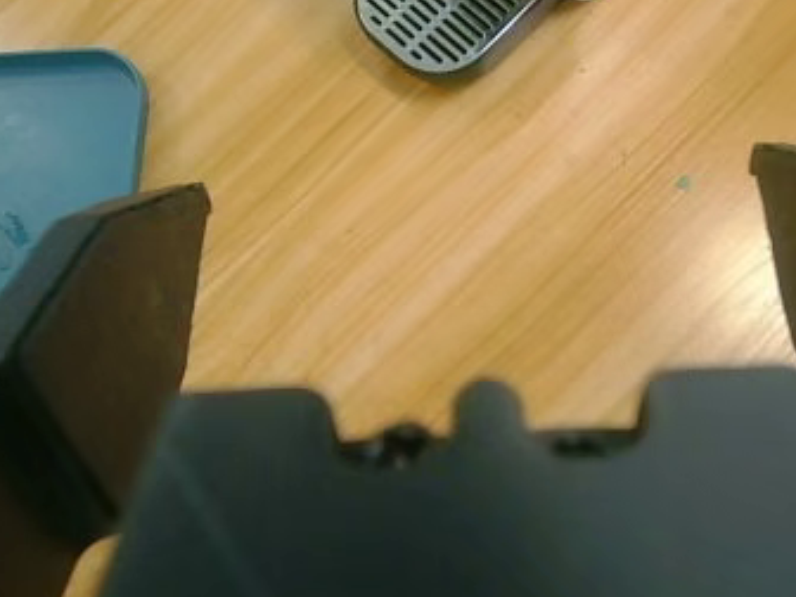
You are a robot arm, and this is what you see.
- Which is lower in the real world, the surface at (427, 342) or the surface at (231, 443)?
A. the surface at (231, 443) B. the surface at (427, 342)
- B
